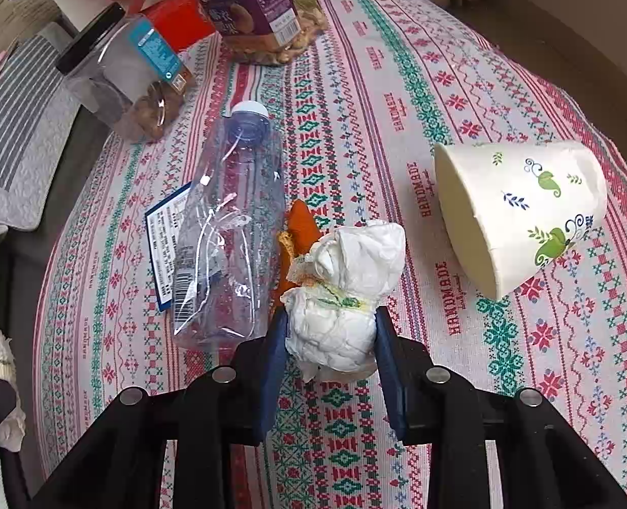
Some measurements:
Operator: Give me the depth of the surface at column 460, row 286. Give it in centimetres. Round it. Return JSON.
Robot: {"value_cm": 16}
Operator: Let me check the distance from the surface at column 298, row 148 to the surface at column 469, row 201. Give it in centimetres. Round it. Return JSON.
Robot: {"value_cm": 15}
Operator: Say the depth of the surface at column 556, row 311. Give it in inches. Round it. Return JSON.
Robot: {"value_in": 5}
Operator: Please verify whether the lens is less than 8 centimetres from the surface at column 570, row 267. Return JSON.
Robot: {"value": false}
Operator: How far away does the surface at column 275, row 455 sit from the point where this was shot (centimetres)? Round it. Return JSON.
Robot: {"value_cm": 16}
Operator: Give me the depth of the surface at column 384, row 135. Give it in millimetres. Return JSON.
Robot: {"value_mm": 213}
